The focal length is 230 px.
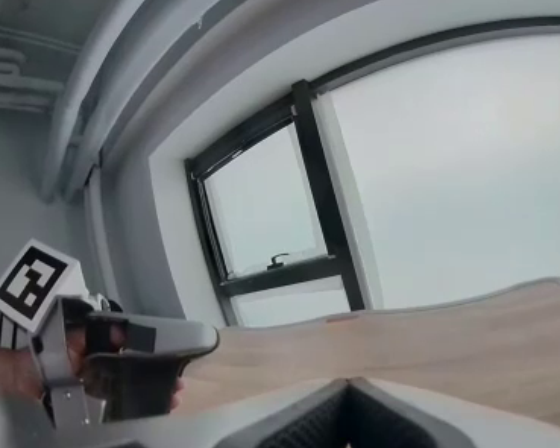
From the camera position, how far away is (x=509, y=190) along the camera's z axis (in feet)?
2.116

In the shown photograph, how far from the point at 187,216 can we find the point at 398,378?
57.96 inches

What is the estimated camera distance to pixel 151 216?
1.396m

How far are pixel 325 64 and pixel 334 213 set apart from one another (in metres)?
0.706

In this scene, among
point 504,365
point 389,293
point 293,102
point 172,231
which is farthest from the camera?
point 172,231

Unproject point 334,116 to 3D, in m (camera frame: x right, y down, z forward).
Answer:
(0.247, -0.540, 1.088)

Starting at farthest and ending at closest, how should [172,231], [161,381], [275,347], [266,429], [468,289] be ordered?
1. [172,231]
2. [468,289]
3. [275,347]
4. [161,381]
5. [266,429]

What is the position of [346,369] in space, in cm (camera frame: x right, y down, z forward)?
(12.1, 28.9, 38.4)

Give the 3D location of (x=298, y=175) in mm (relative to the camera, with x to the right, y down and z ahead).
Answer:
(89, -254, 1207)

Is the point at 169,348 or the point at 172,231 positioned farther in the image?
the point at 172,231

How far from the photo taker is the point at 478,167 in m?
0.720

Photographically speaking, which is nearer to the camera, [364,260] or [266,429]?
[266,429]

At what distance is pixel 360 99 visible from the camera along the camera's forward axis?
101.2 centimetres

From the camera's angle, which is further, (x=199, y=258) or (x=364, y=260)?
(x=199, y=258)

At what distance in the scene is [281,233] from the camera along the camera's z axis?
50.48 inches

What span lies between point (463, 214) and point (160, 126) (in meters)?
1.657

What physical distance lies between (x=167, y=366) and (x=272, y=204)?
1.168 m

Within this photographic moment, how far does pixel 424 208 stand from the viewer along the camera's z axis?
859 mm

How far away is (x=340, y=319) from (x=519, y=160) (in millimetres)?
984

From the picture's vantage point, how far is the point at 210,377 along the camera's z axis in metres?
0.554

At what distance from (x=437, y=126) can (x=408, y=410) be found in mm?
1100

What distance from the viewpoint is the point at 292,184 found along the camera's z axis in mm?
1229

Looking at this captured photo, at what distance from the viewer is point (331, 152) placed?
3.471 feet
